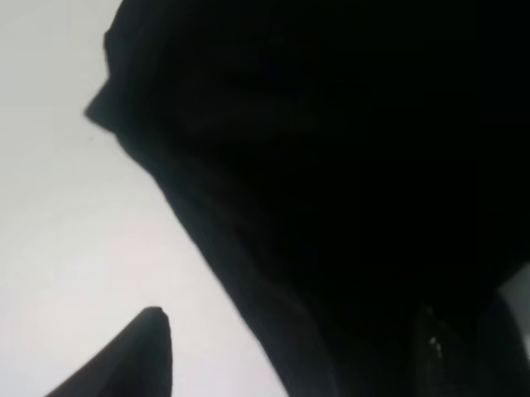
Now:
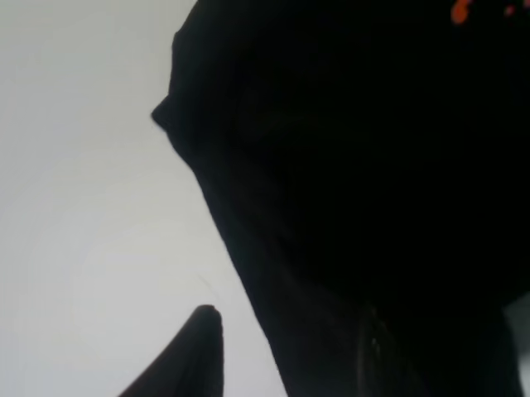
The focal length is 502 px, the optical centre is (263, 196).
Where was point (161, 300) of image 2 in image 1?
[96, 326]
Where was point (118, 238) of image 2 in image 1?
[47, 263]
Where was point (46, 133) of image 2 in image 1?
out of view
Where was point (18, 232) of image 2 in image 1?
out of view
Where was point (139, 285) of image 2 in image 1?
[72, 312]
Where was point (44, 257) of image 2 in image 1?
out of view
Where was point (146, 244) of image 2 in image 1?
[76, 268]
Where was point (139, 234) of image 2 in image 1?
[68, 258]
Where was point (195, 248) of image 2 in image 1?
[127, 270]
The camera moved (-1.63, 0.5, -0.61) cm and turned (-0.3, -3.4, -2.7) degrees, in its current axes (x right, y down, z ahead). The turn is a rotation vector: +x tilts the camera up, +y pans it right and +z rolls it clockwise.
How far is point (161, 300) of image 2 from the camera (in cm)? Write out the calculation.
Same point in image 1: (96, 326)
Lens distortion: small
With the camera's turn undone = (96, 326) rotated by (0.3, 3.4, 2.7) degrees = (123, 314)
Disparity in x = 123 − 161 = -38 px
Pixels from centre = 123 − 263 = -140 px
Depth = (focal length × move right − pixels from centre × move ahead) / disparity = (502 × (-1.63) − (-140) × (-0.61)) / (-38) = (-818.26 − 85.4) / (-38) = -903.66 / (-38) = 23.8 cm
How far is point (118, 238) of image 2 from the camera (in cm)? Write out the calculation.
Same point in image 1: (47, 263)
Lens distortion: small
With the camera's turn undone = (47, 263) rotated by (0.3, 3.4, 2.7) degrees = (79, 249)
Disparity in x = 79 − 118 = -39 px
Pixels from centre = 79 − 263 = -184 px
Depth = (focal length × move right − pixels from centre × move ahead) / disparity = (502 × (-1.63) − (-184) × (-0.61)) / (-39) = (-818.26 − 112.24) / (-39) = -930.5 / (-39) = 23.9 cm
